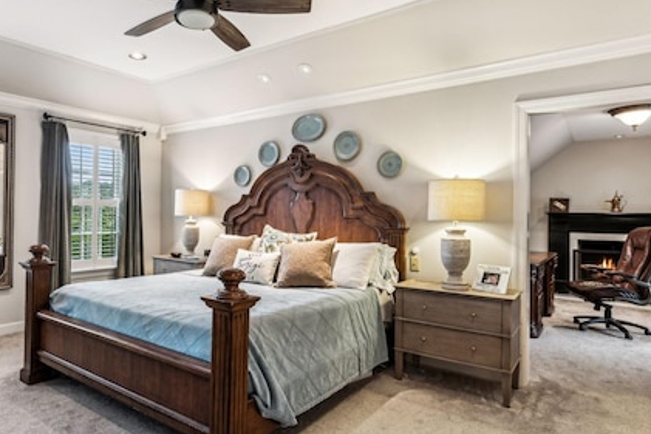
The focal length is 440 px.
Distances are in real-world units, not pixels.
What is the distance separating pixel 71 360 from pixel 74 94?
3.07 m

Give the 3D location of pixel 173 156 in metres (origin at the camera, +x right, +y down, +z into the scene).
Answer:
(-2.03, -0.80, 5.66)

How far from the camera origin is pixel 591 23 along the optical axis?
321cm

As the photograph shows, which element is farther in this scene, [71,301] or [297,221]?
[297,221]

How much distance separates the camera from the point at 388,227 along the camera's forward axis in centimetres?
402

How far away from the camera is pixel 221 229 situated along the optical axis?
17.2ft

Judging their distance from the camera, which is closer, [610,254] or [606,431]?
[606,431]

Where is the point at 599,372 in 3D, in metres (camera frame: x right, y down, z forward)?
(2.21, 1.29, 3.99)

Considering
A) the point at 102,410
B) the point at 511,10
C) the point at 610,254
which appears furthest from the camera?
the point at 610,254

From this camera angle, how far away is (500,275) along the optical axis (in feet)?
11.3

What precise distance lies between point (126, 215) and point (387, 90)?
337 centimetres

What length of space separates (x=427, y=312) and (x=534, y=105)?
1731 millimetres

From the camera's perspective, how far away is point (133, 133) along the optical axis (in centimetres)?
527

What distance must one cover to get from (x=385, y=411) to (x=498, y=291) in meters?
1.20

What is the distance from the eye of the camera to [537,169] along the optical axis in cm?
791

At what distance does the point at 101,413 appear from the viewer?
260 cm

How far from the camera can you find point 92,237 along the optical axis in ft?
16.2

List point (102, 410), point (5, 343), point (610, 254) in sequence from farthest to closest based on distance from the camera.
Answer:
point (610, 254) > point (5, 343) > point (102, 410)

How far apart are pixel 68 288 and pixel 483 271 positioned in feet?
10.2

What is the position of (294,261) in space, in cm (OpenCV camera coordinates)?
(-27, 36, 355)

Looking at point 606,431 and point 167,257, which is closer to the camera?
point 606,431

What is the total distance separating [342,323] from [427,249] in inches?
50.5

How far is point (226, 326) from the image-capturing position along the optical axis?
6.46 ft
